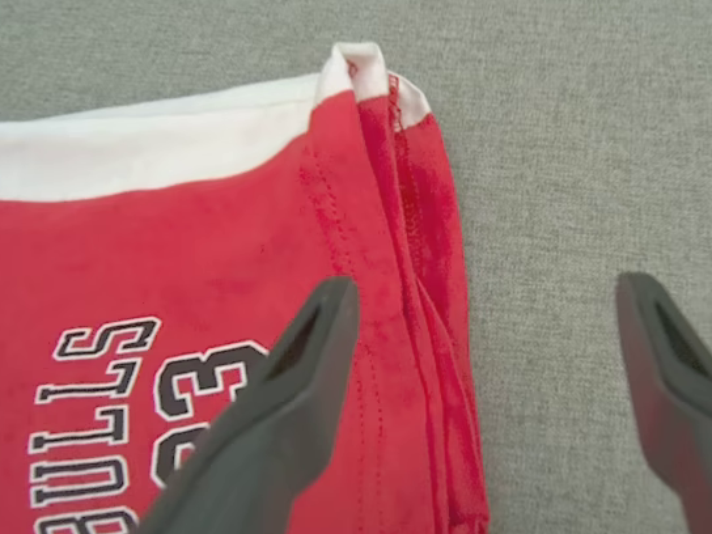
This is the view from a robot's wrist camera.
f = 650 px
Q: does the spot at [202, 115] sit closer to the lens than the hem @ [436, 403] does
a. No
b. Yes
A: a
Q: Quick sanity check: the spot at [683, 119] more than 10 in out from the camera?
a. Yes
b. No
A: b
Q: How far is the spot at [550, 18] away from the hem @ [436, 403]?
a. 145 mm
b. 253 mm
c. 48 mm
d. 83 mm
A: a
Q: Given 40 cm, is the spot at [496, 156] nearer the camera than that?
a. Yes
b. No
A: a
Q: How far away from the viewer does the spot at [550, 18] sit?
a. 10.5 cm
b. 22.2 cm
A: b
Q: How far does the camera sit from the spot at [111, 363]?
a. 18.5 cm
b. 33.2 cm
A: a
